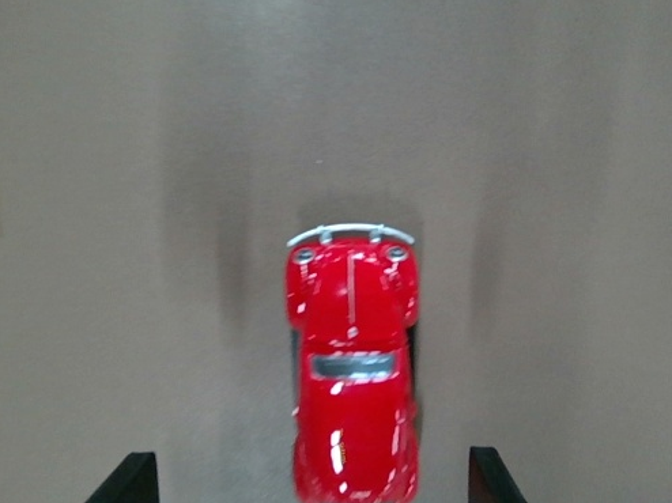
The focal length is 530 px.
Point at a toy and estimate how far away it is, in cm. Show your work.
Position in the image: (353, 385)
Edges: (295, 378), (414, 378)
Span in the image = 414 - 295 = 119 px
Physical span ~ 3.9 cm
Depth = focal length * physical span / span in the image = 530 * 3.9 / 119 = 17.4 cm
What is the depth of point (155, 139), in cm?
18.5
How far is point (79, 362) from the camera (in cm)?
19.9
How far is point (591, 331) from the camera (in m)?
0.20
